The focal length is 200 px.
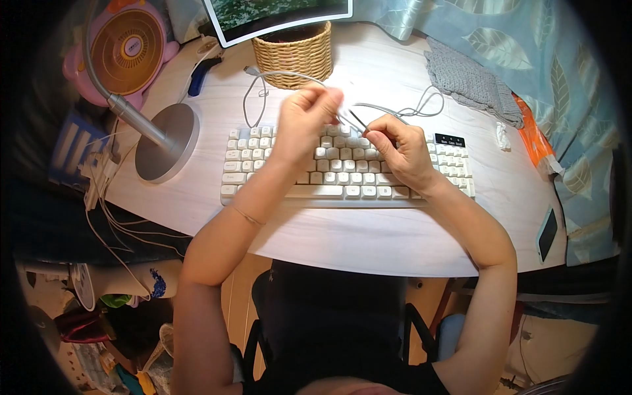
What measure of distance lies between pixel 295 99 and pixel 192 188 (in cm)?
23.9

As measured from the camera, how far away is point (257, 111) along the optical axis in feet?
1.089

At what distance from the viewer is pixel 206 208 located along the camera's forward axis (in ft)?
0.984

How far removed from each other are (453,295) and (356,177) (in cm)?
119.6

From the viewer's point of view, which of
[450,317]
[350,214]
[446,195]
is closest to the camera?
[446,195]

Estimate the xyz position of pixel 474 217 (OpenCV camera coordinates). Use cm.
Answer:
(22.5, 3.2, 22.6)

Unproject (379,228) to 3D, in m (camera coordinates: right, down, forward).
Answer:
(0.090, 0.049, 0.283)

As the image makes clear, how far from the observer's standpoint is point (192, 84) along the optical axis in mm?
340

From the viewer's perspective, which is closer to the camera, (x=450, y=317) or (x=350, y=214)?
(x=350, y=214)

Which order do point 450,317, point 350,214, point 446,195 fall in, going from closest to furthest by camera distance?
point 446,195
point 350,214
point 450,317

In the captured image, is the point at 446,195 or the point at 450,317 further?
the point at 450,317

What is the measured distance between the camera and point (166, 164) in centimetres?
30.3

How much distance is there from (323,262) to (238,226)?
125 millimetres

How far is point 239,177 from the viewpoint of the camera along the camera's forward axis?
279mm

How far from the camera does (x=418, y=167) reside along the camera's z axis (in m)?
0.218

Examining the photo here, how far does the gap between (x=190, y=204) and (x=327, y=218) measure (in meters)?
0.235

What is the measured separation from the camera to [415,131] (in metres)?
0.203

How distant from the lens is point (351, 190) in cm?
27.4

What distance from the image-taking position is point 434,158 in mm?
284

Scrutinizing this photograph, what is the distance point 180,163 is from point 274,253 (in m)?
0.238

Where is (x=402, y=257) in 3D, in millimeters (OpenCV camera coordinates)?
(126, 93, 272)

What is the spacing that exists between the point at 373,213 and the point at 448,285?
3.845ft
